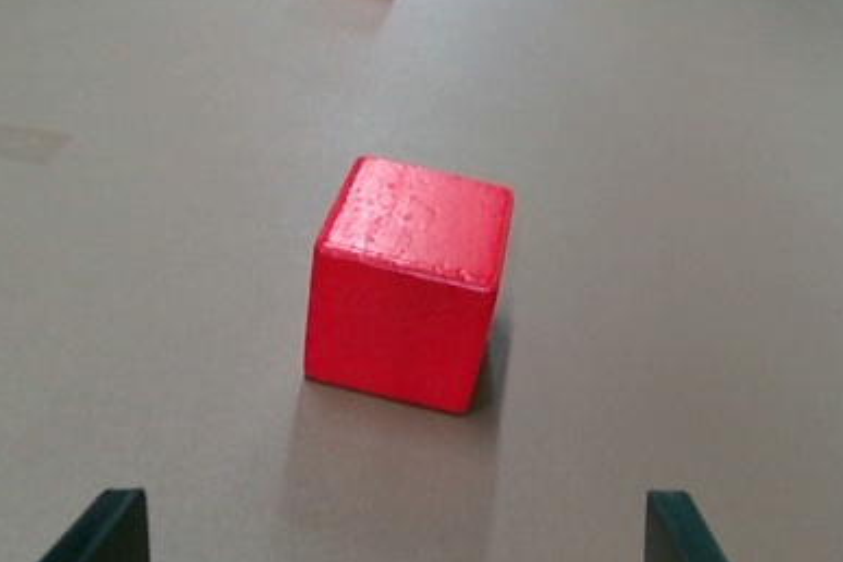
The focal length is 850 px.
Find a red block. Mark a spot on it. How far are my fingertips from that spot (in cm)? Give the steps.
Where the fingertips would meet: pixel (398, 511), depth ~ 16.4 cm
Red block: pixel (406, 284), depth ~ 22.2 cm
Forward = object depth - fingertip depth = 22.2 - 16.4 = 5.8 cm
Right of the fingertips ~ -0.2 cm
Down from the fingertips ~ -3.8 cm
Total distance = sqrt(forward**2 + right**2 + down**2) = sqrt(5.8**2 + (-0.2)**2 + (-3.8)**2) = 6.9 cm
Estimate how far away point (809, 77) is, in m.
0.513
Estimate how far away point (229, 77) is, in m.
0.384
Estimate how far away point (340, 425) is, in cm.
23.3
